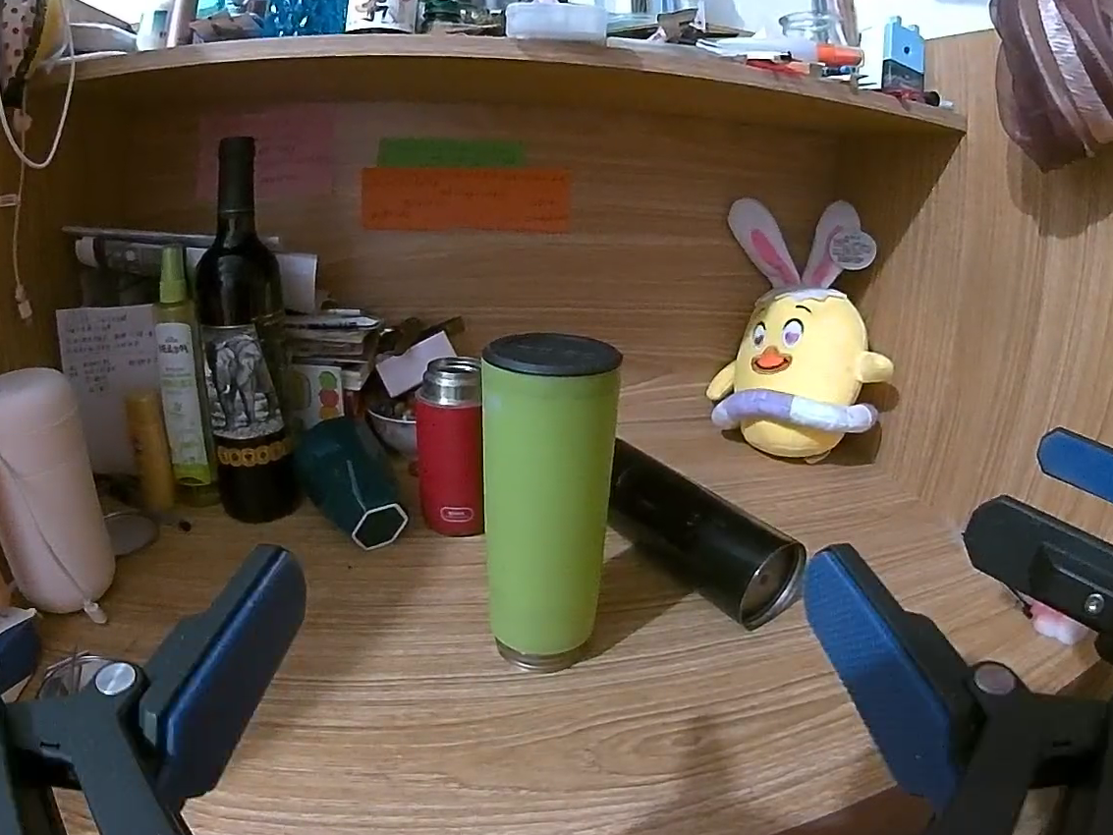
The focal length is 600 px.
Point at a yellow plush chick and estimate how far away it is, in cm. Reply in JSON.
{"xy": [797, 371], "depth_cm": 55.6}
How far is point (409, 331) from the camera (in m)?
0.56
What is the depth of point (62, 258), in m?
0.37
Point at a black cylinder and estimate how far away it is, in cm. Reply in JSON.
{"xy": [699, 528], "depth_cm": 37.5}
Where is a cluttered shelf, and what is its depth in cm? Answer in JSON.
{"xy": [517, 57], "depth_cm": 35.1}
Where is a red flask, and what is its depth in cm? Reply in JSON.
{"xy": [451, 445], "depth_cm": 42.4}
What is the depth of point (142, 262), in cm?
40.3
